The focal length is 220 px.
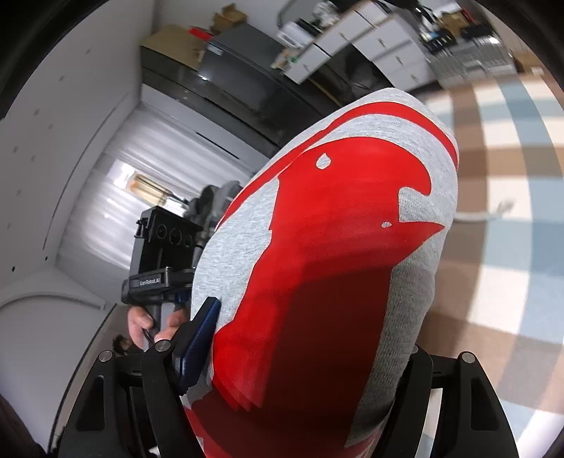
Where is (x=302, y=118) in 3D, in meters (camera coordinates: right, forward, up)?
(0.114, 1.659, 1.085)

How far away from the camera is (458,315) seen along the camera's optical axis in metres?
0.145

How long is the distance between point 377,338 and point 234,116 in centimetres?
252.8

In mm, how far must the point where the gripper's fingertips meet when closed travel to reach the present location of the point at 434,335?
145

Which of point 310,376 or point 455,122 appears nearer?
point 310,376

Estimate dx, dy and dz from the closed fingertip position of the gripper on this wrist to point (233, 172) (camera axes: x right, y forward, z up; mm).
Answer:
(-824, 2887, 1080)

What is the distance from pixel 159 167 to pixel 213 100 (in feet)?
4.291

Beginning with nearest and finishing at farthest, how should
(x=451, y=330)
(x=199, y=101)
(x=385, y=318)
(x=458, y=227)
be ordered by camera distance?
(x=385, y=318) < (x=451, y=330) < (x=458, y=227) < (x=199, y=101)

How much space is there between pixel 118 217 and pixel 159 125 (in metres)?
1.470

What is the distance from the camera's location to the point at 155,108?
229.0 cm

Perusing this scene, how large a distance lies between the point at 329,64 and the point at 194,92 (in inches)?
58.55

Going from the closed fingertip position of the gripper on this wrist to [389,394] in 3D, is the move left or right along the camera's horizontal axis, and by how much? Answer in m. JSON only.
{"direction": "right", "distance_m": 0.038}

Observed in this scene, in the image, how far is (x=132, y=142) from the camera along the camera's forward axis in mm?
2307

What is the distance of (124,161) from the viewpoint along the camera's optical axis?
229.4 cm

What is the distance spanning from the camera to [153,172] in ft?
8.267

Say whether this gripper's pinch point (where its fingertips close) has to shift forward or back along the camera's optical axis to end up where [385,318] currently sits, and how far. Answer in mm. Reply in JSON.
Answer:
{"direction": "back", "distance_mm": 59}

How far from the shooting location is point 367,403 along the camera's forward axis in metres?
0.064

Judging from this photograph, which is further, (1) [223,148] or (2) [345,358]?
(1) [223,148]

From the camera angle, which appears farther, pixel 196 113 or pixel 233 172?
pixel 233 172

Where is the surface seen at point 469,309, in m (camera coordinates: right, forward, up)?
(0.161, 0.137, -0.059)

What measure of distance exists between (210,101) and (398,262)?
259.7 centimetres

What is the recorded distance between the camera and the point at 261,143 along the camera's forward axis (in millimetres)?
2424

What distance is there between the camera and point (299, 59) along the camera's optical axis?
1.061 metres

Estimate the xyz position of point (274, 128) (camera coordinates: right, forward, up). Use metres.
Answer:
(-0.154, 2.054, 1.214)

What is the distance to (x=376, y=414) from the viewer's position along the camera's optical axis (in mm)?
63

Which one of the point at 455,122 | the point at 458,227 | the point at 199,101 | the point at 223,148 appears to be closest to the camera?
the point at 458,227

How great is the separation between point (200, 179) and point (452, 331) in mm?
3196
